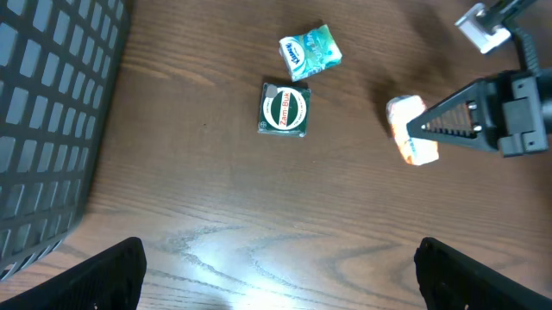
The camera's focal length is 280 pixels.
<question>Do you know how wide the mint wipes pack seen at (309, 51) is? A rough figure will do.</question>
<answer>7 cm</answer>
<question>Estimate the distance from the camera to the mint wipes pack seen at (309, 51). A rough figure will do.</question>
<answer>36 cm</answer>
